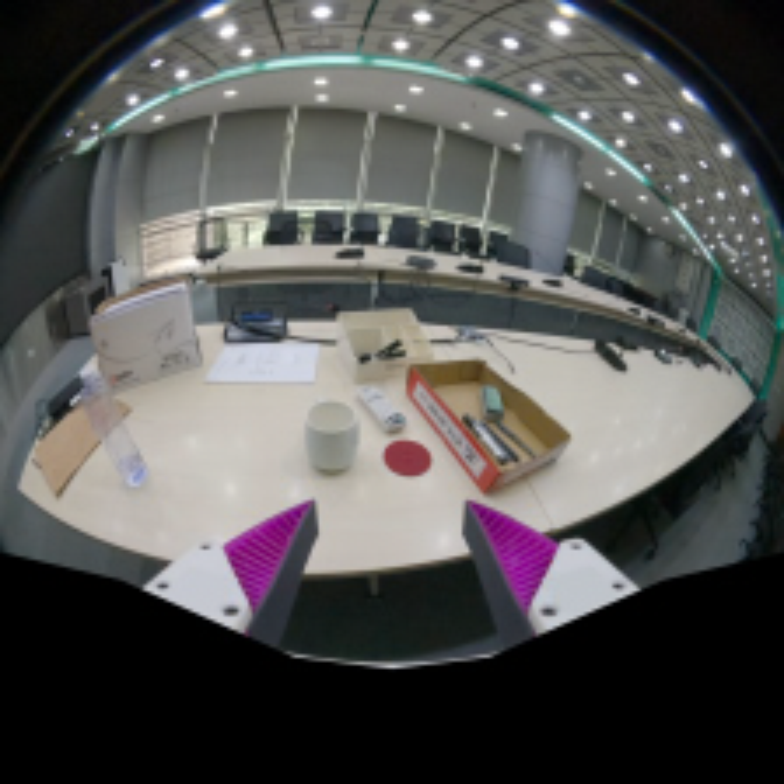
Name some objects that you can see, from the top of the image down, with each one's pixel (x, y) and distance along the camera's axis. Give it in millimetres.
black office chair: [330, 229]; 4407 mm
black office chair: [365, 229]; 4707 mm
black office chair: [281, 229]; 3999 mm
black office chair: [404, 232]; 4864 mm
black office chair: [442, 236]; 5299 mm
black office chair: [470, 239]; 5722 mm
black office chair: [509, 250]; 3305 mm
black office chair: [593, 278]; 3391 mm
black office chair: [614, 285]; 3545 mm
white box: [358, 330]; 787 mm
white paper sheet: [243, 362]; 760 mm
white ceramic cup: [330, 428]; 529 mm
red round coaster: [404, 456]; 565 mm

